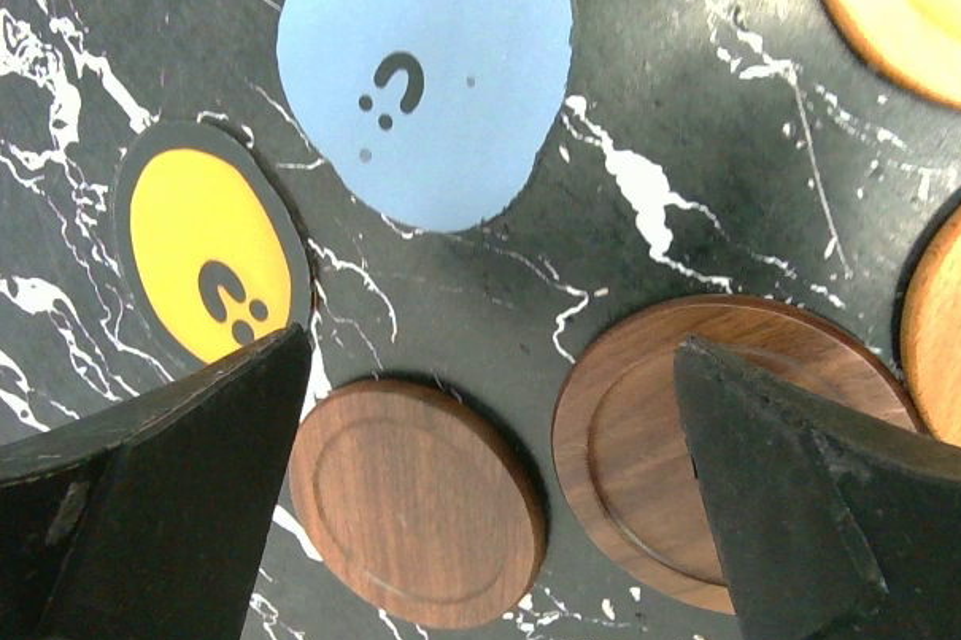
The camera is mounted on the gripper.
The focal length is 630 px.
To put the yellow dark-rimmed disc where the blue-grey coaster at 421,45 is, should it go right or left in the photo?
Right

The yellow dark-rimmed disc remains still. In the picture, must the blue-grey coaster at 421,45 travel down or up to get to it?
Down

